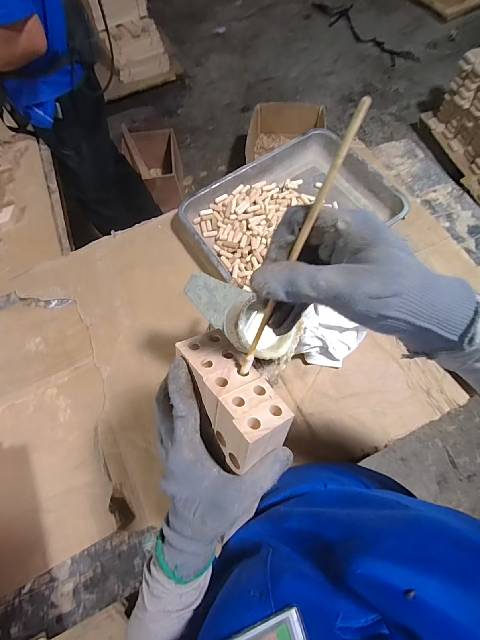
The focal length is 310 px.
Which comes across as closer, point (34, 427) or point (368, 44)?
point (34, 427)

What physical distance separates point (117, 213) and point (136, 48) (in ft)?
4.215

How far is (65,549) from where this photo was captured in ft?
1.531

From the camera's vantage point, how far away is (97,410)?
21.03 inches

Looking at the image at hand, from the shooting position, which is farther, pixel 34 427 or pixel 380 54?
pixel 380 54

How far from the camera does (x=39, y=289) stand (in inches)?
24.44

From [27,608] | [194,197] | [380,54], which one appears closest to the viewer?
[27,608]

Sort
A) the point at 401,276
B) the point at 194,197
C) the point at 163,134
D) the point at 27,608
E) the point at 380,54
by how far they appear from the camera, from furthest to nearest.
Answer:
the point at 380,54
the point at 163,134
the point at 194,197
the point at 27,608
the point at 401,276

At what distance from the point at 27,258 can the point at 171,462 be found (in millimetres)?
735

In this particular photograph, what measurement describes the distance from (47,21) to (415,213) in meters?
0.894

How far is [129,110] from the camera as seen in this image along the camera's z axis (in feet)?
6.072

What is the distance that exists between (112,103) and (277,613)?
2.287m

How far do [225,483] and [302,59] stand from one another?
272.0cm

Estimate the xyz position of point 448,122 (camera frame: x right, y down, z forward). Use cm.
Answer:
(103.8, -98.5, 154.7)

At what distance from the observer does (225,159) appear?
173.9 cm

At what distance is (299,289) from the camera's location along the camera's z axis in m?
0.181

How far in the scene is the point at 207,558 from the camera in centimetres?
25.1

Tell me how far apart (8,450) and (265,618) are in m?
0.513

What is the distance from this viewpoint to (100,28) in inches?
65.64

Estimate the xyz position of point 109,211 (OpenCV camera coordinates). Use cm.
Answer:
(-44.8, -37.1, 106.6)

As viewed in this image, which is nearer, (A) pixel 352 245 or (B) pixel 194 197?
(A) pixel 352 245

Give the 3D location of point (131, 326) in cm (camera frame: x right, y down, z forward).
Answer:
(-20.4, 1.2, 58.7)

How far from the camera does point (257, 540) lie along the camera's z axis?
0.313m
